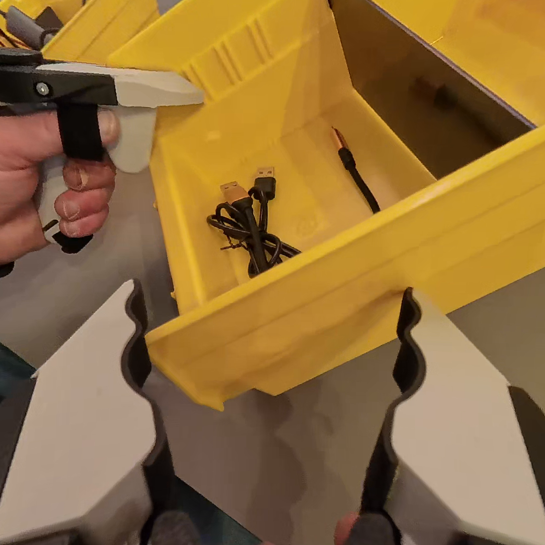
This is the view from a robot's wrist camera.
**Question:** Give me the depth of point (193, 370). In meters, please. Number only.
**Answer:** 0.144

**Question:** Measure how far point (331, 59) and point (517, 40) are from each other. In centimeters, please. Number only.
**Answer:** 11.0

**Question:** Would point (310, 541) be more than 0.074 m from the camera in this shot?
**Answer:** yes

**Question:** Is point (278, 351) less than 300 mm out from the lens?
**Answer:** yes

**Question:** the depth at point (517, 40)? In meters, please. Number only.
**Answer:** 0.250

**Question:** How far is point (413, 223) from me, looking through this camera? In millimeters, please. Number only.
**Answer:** 117

